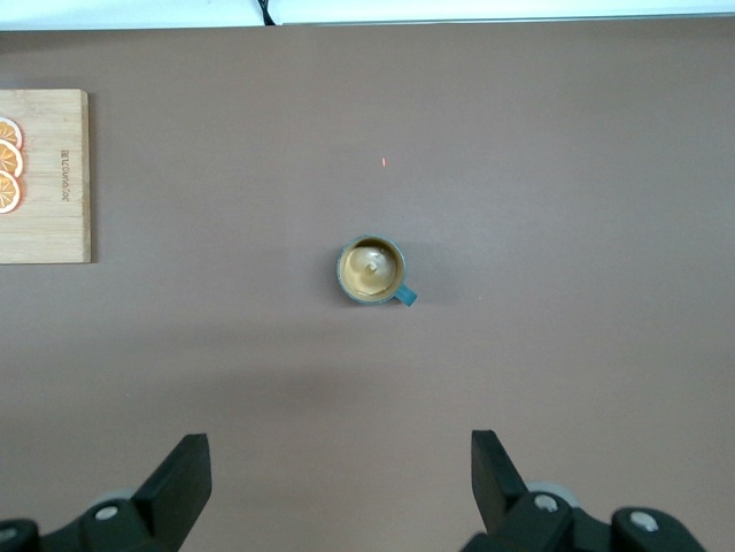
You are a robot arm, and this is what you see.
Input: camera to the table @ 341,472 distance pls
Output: 63.4 cm
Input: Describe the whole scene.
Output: A blue cup with a pale, shiny interior stands near the middle of a plain grey-brown surface. A light wooden board decorated with orange slices is partly visible at the left edge, and a bright strip runs along the top. Two black gripper fingers reach in from the bottom.
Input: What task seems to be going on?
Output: Possibly reaching for the blue cup
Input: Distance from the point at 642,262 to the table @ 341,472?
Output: 52.1 cm
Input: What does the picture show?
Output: A small blue cup with a handle sits on a plain grey-brown surface, with part of a wooden board at the left and dark gripper fingers at the bottom.
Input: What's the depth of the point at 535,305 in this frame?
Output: 62.8 cm
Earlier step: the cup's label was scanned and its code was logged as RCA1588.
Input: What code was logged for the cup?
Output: RCA1588
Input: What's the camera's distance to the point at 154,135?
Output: 62.6 cm
